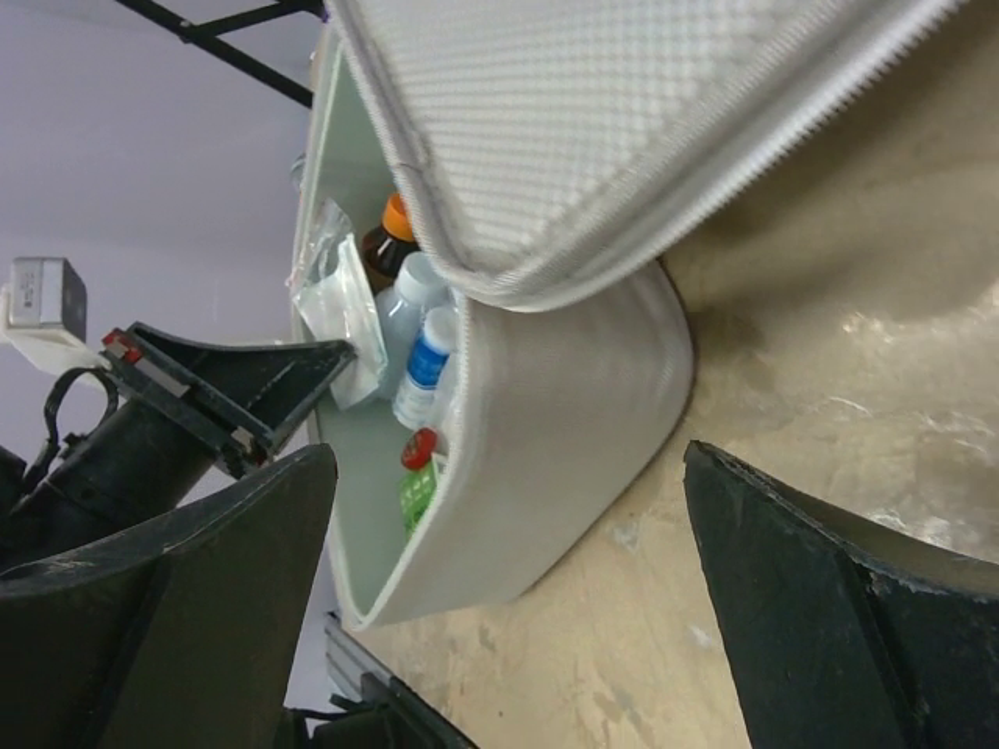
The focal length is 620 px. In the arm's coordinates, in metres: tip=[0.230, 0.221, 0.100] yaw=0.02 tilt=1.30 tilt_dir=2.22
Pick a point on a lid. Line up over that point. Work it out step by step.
Lid: pixel (559, 144)
Where the gripper would land: (759, 444)
Error right in the picture ≈ 0.015 m, after correcting for the viewing angle (in raw pixels, the point is left of the landing spot)
Error up in the picture ≈ 0.073 m
Picture right, in the arm's axes = (cos(yaw), sin(yaw)) = (cos(0.02), sin(0.02)) = (1.000, 0.020)
Picture up, in the arm's axes = (-sin(yaw), cos(yaw)) = (-0.020, 1.000)
Move = error right × picture right + error up × picture up = 0.015 × (1.000, 0.020) + 0.073 × (-0.020, 1.000) = (0.014, 0.073) m
Target = tip + move = (0.230, 0.221) + (0.014, 0.073) = (0.244, 0.294) m
Distance to move = √(0.014² + 0.073²) = 0.074 m
Already lined up (within 0.02 m)? 0.074 ≥ 0.02, so no
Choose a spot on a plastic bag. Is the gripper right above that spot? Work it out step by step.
Plastic bag: pixel (331, 292)
Where the gripper would land: (759, 444)
Error right in the picture ≈ -0.253 m
Error up in the picture ≈ 0.078 m
Picture right, in the arm's axes = (cos(yaw), sin(yaw)) = (cos(0.02), sin(0.02)) = (1.000, 0.020)
Picture up, in the arm's axes = (-sin(yaw), cos(yaw)) = (-0.020, 1.000)
Move = error right × picture right + error up × picture up = -0.253 × (1.000, 0.020) + 0.078 × (-0.020, 1.000) = (-0.255, 0.073) m
Target = tip + move = (0.230, 0.221) + (-0.255, 0.073) = (-0.025, 0.294) m
Distance to move = √((-0.255)² + 0.073²) = 0.265 m
Lined up (within 0.02 m)? 0.265 ≥ 0.02, so no
